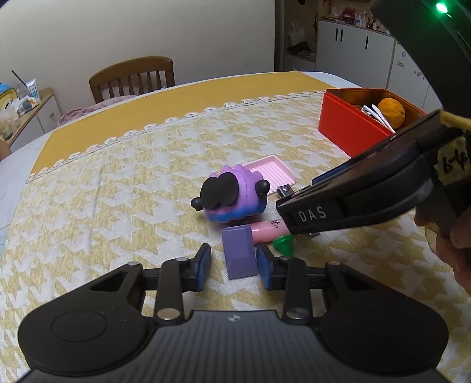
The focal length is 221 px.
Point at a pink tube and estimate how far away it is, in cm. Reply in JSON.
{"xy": [266, 230], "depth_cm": 16.7}
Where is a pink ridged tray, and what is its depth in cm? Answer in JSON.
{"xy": [272, 172], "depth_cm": 23.0}
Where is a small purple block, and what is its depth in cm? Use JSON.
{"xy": [239, 253], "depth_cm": 14.6}
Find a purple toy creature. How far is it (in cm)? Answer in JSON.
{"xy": [230, 197], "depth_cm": 15.3}
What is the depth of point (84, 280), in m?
0.150
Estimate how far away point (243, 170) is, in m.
0.168
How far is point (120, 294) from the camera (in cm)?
6.5
